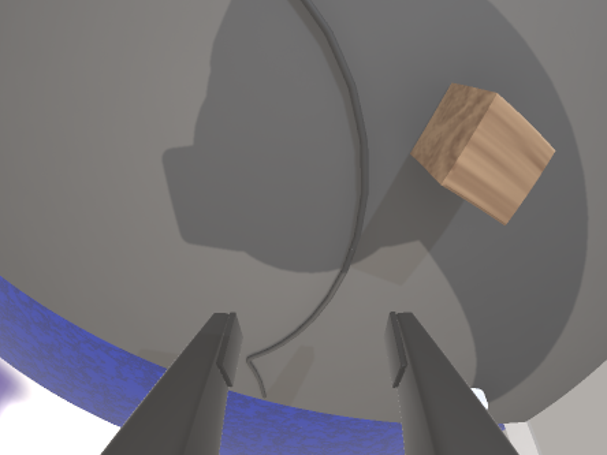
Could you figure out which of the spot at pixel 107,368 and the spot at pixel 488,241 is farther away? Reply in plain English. Between the spot at pixel 107,368 and the spot at pixel 488,241, the more distant from the lens is the spot at pixel 107,368.
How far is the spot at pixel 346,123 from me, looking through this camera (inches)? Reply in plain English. From where the picture was taken, the spot at pixel 346,123 is about 4.6 in away.
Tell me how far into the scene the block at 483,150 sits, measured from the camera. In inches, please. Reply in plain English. The range from the camera to the block at 483,150 is 3.3 in.
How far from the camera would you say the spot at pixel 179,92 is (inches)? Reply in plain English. The depth of the spot at pixel 179,92 is 4.3 in.
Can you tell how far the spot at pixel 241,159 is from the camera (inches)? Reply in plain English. The distance from the camera to the spot at pixel 241,159 is 5.0 in.
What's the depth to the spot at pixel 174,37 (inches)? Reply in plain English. From the lens, the spot at pixel 174,37 is about 3.9 in away.
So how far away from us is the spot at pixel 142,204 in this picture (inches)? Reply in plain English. In this image, the depth of the spot at pixel 142,204 is roughly 5.4 in.
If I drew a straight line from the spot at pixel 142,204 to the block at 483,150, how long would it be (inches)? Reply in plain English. A string stretched from the spot at pixel 142,204 to the block at 483,150 would measure 6.0 in.
